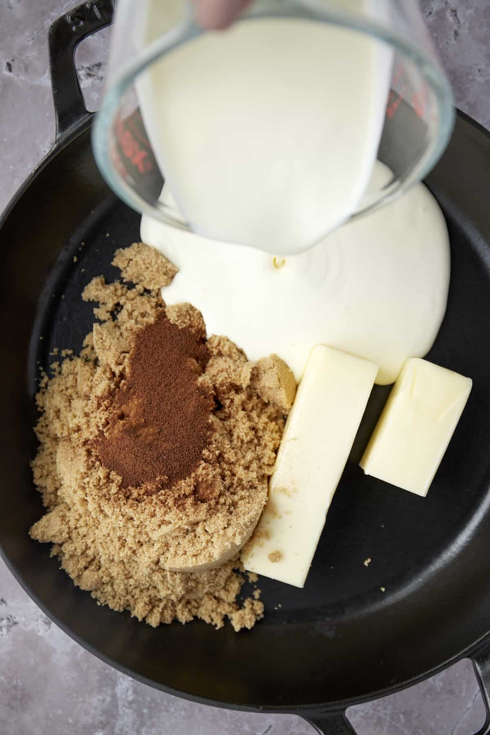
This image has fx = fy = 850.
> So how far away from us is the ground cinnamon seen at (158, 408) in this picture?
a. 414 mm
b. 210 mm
a
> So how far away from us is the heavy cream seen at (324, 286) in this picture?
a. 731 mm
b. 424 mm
b
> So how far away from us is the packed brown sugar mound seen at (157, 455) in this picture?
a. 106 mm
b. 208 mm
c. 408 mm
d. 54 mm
c
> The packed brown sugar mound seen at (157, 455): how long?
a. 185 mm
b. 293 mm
a
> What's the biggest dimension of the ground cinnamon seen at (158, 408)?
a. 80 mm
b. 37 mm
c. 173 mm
a
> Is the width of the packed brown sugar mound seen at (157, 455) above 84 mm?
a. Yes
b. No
a
